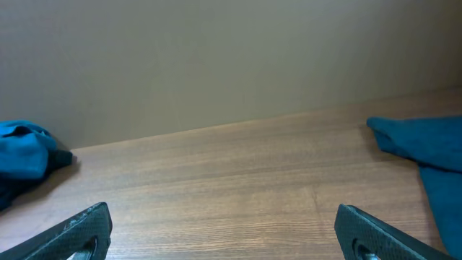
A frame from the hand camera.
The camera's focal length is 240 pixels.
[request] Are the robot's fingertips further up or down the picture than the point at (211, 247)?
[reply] up
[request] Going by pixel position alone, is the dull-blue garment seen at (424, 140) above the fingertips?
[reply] yes
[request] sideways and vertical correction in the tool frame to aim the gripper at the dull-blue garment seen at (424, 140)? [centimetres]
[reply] 28.4 to the right, 8.4 down
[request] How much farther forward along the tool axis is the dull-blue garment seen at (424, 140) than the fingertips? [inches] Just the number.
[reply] 9.1
